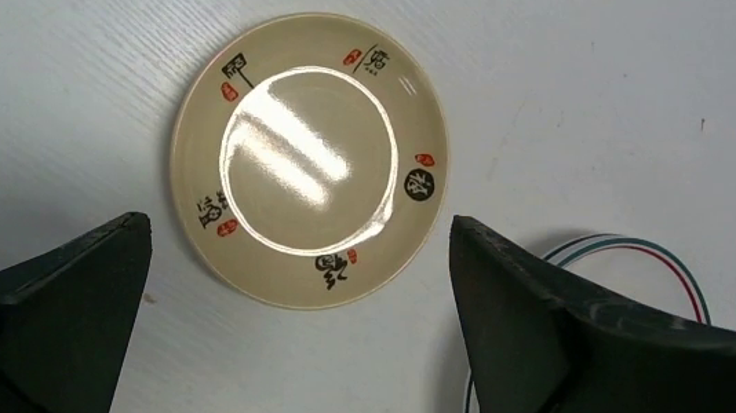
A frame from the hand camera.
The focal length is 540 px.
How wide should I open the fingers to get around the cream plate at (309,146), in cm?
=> 15.1 centimetres wide.
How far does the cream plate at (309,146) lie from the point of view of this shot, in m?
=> It's 0.285 metres away.
